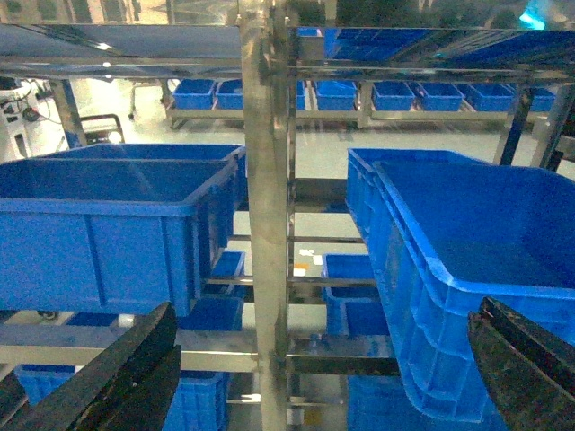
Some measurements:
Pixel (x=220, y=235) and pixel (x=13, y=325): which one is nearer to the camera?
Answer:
pixel (x=13, y=325)
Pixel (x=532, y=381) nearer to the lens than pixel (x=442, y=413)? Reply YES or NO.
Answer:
YES
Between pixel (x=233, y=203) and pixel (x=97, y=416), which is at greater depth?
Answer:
pixel (x=233, y=203)
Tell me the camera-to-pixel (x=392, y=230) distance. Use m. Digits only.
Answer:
0.506
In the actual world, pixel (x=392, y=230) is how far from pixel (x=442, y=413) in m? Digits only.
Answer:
0.233
